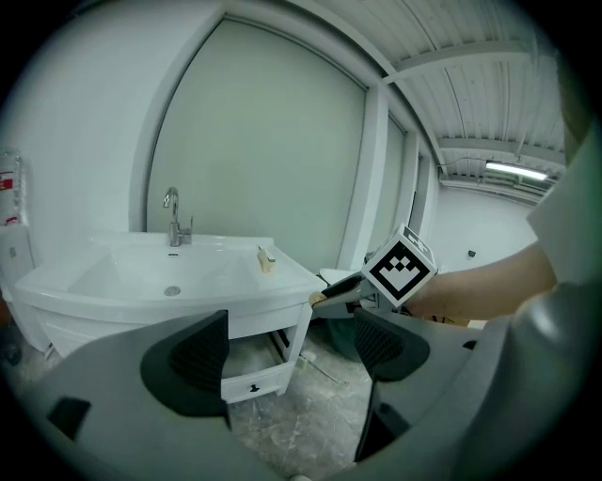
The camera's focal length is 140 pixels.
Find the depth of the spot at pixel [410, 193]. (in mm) I'd say 1559mm.
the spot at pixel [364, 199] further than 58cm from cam Yes.
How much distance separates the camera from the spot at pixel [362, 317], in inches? Estimated at 3.9in.
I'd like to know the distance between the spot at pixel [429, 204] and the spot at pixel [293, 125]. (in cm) I get 277.2cm.
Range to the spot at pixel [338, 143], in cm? It's 100.2cm away.
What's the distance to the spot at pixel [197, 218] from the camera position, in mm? Around 684mm.
